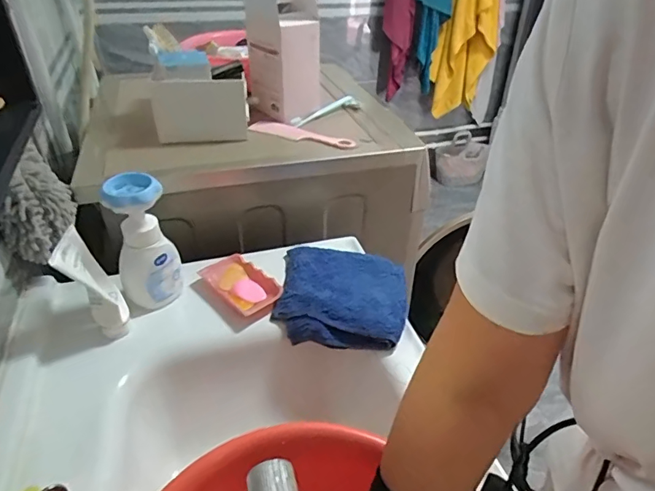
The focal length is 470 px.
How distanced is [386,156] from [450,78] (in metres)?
1.72

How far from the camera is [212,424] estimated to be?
2.109ft

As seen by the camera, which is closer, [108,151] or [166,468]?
[166,468]

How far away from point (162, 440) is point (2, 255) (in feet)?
1.03

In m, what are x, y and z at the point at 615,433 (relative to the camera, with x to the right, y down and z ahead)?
(0.171, 0.112, 0.278)

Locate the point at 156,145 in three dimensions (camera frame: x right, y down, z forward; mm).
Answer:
(-310, -182, 869)

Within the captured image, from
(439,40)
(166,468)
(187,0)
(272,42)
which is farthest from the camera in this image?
(439,40)

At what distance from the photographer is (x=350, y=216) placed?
2.948 feet

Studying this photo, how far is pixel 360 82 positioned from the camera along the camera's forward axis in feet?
7.75

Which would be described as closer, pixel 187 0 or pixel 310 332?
pixel 310 332

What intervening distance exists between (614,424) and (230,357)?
1.626ft

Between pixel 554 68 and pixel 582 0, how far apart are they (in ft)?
0.10

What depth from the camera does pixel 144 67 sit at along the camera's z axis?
1.78 meters

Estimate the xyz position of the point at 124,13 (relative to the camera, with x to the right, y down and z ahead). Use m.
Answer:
(-0.691, -0.792, 1.633)

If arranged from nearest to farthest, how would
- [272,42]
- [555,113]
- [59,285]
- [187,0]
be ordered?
[555,113] → [59,285] → [272,42] → [187,0]

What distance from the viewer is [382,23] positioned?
2132 millimetres

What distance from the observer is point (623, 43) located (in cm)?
20.7

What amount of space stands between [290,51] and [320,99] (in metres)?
0.14

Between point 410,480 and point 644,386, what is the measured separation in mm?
174

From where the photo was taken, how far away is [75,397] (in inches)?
22.80

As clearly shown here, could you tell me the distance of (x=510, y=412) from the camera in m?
0.33

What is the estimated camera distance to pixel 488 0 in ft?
7.03

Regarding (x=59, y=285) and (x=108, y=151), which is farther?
(x=108, y=151)
